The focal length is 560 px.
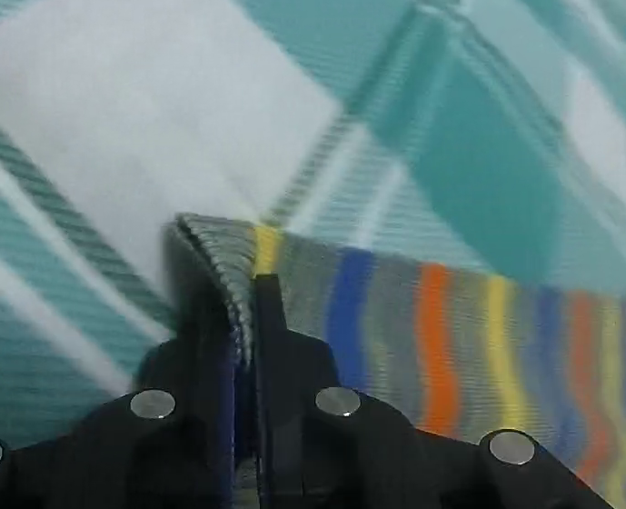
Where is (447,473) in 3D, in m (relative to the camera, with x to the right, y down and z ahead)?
(0.019, 0.031, 0.074)

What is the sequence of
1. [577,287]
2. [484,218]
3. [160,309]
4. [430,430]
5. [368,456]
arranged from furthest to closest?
[577,287], [484,218], [430,430], [160,309], [368,456]

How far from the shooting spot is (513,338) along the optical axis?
0.496ft

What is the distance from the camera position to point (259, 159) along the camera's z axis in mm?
114

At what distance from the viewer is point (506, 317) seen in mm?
151

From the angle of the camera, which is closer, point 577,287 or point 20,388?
point 20,388

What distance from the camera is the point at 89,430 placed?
0.228 feet

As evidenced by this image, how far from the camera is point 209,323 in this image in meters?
0.096

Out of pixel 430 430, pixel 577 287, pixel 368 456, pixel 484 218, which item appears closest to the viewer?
pixel 368 456

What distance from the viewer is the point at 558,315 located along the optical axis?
169 millimetres

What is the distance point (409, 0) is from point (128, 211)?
0.423ft

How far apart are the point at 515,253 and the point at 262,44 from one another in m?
0.096

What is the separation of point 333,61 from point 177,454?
0.104 metres

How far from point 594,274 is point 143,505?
18.1cm

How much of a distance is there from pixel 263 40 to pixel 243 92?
1.8 centimetres

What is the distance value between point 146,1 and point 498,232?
0.115 meters

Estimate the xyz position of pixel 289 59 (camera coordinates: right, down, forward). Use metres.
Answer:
(-0.005, -0.047, 0.129)

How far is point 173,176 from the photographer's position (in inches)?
3.96

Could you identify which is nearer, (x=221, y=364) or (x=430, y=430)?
(x=221, y=364)

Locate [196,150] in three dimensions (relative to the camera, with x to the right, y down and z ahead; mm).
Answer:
(-22, -20, 105)

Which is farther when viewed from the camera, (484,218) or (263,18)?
(484,218)

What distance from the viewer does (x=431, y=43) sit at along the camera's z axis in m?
0.171

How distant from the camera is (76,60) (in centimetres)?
9.4
